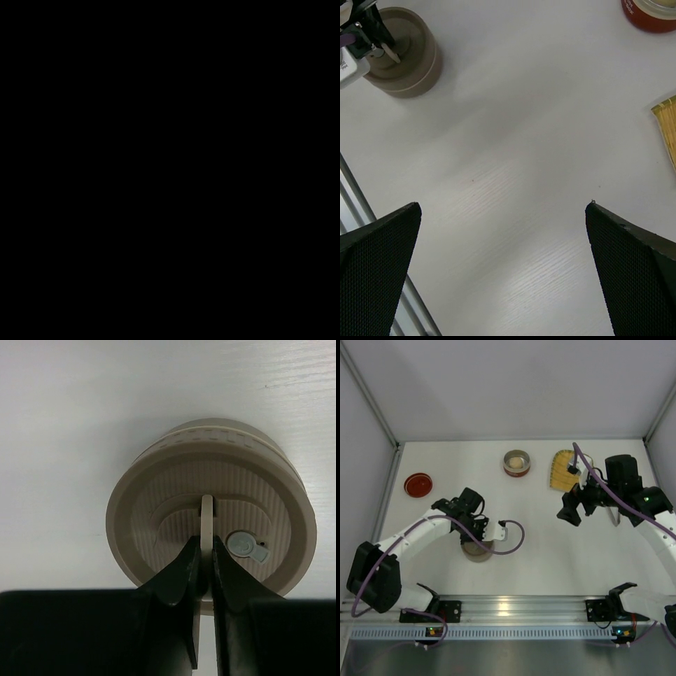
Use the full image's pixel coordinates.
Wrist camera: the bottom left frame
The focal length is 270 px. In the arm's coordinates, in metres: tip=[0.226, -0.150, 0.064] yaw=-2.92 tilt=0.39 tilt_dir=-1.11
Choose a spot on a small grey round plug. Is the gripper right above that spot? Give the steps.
Small grey round plug: at (241, 544)
Going straight down, the gripper lands at: (206, 543)
Error right in the image ≈ 0.019 m
Error up in the image ≈ 0.002 m
Image right, in the arm's axes = (cos(yaw), sin(yaw)) = (cos(-2.92), sin(-2.92)) = (-0.976, -0.220)
Image up, in the arm's axes = (-sin(yaw), cos(yaw)) = (0.220, -0.976)
Move = error right · image right + error up · image up = 0.019 · (-0.976, -0.220) + 0.002 · (0.220, -0.976) = (-0.018, -0.006) m
New position = tip + move = (0.226, -0.150) + (-0.018, -0.006) = (0.208, -0.156) m
Distance to move = √((-0.018)² + (-0.006)²) = 0.019 m
Lined up (within 0.02 m)? 0.019 < 0.02, so yes
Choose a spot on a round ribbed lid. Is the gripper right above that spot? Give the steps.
Round ribbed lid: at (278, 502)
Going straight down, the gripper lands at: (206, 543)
Error right in the image ≈ 0.037 m
Error up in the image ≈ 0.026 m
Image right, in the arm's axes = (cos(yaw), sin(yaw)) = (cos(-2.92), sin(-2.92)) = (-0.976, -0.220)
Image up, in the arm's axes = (-sin(yaw), cos(yaw)) = (0.220, -0.976)
Move = error right · image right + error up · image up = 0.037 · (-0.976, -0.220) + 0.026 · (0.220, -0.976) = (-0.030, -0.034) m
New position = tip + move = (0.226, -0.150) + (-0.030, -0.034) = (0.196, -0.184) m
Distance to move = √((-0.030)² + (-0.034)²) = 0.045 m
Lined up (within 0.02 m)? 0.045 ≥ 0.02, so no
